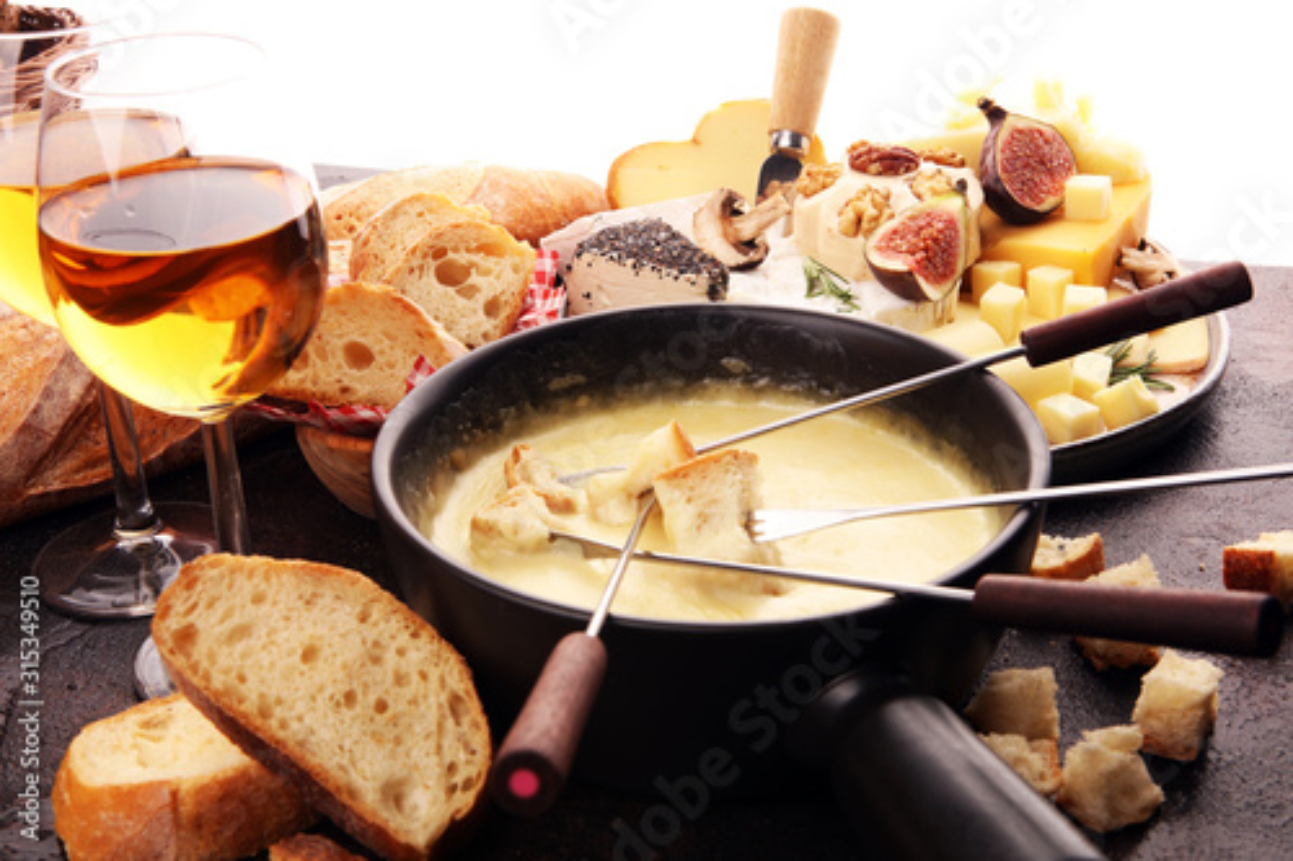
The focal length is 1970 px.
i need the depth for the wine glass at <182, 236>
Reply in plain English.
About 599 mm from the camera.
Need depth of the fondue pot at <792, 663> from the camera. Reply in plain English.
Its depth is about 565 mm.
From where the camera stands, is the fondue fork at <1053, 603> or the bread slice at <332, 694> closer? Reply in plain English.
Pretty sure it's the fondue fork.
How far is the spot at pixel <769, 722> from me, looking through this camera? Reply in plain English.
Approximately 579 mm.
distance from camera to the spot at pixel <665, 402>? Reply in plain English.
793 mm.
